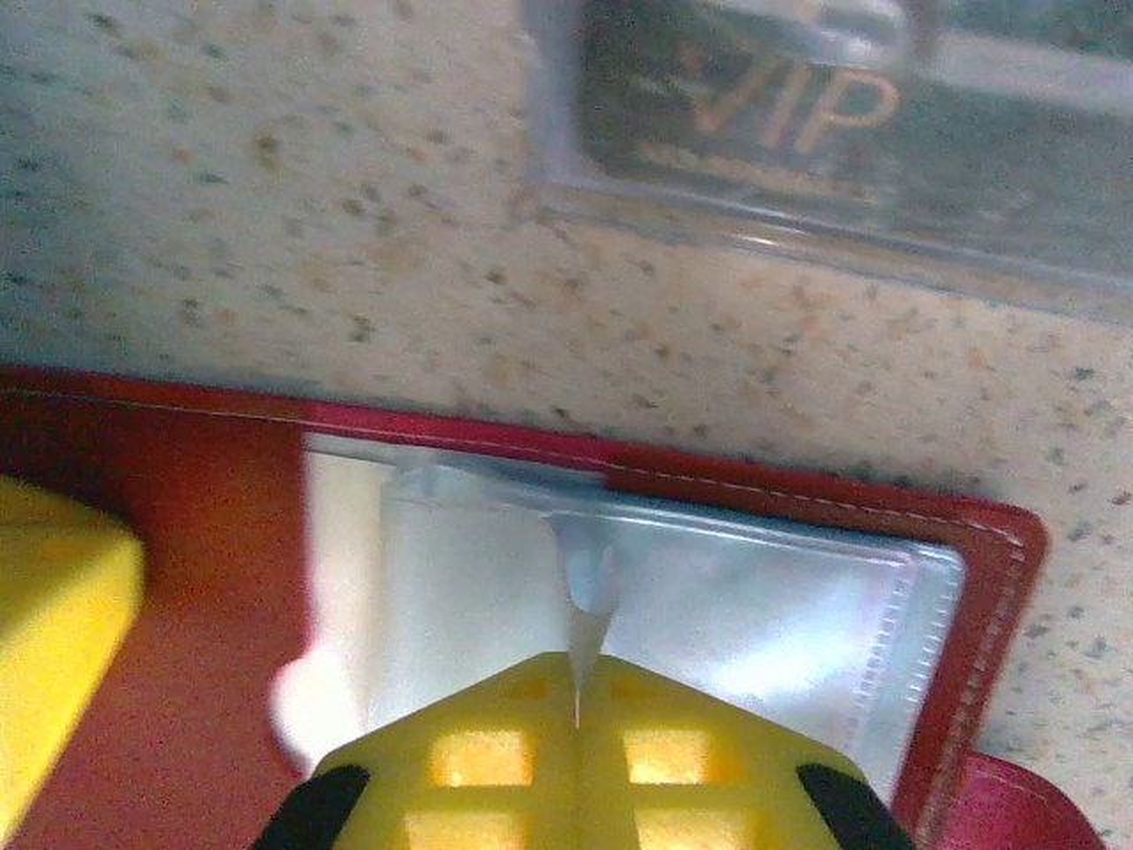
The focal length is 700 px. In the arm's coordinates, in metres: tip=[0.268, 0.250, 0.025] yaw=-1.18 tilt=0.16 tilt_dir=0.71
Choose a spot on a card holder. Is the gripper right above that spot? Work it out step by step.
Card holder: at (179, 587)
Going straight down, the gripper lands at: (582, 642)
Error right in the picture ~ -0.064 m
Error up in the picture ~ 0.006 m
Picture right, in the arm's axes = (cos(yaw), sin(yaw)) = (cos(-1.18), sin(-1.18)) = (0.381, -0.925)
Picture up, in the arm's axes = (-sin(yaw), cos(yaw)) = (0.925, 0.381)
Move = error right * picture right + error up * picture up = -0.064 * (0.381, -0.925) + 0.006 * (0.925, 0.381) = (-0.019, 0.061) m
Goal = tip + move = (0.268, 0.250) + (-0.019, 0.061) = (0.249, 0.311) m
Distance to move = sqrt((-0.019)**2 + 0.061**2) = 0.064 m
Lined up (within 0.02 m)? 0.064 >= 0.02, so no
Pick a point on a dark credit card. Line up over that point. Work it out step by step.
Dark credit card: at (797, 107)
Going straight down, the gripper lands at: (582, 642)
Error right in the picture ~ 0.027 m
Error up in the picture ~ 0.072 m
Picture right, in the arm's axes = (cos(yaw), sin(yaw)) = (cos(-1.18), sin(-1.18)) = (0.381, -0.925)
Picture up, in the arm's axes = (-sin(yaw), cos(yaw)) = (0.925, 0.381)
Move = error right * picture right + error up * picture up = 0.027 * (0.381, -0.925) + 0.072 * (0.925, 0.381) = (0.077, 0.002) m
Goal = tip + move = (0.268, 0.250) + (0.077, 0.002) = (0.345, 0.252) m
Distance to move = sqrt(0.077**2 + 0.002**2) = 0.077 m
Lined up to begin with (within 0.02 m)? 0.077 >= 0.02, so no
